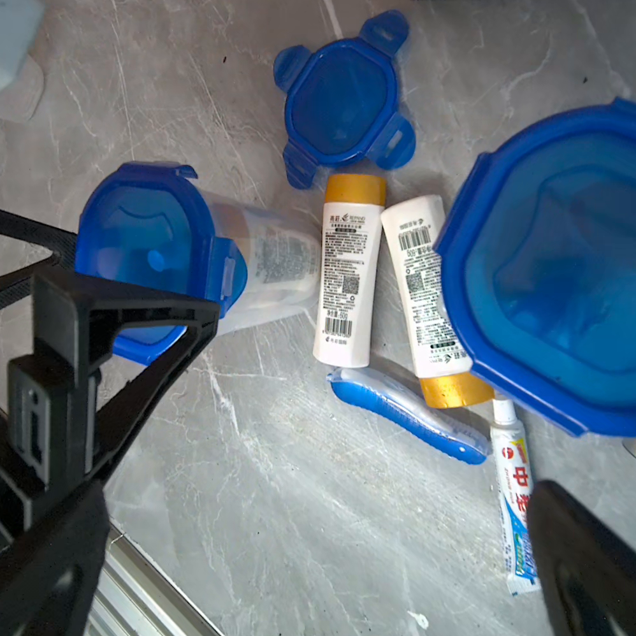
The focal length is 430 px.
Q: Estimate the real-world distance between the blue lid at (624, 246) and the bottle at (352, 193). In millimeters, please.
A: 181 mm
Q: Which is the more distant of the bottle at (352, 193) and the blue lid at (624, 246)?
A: The bottle
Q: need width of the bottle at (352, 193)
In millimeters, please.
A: 35 mm
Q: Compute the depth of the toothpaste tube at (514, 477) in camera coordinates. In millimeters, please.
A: 242 mm
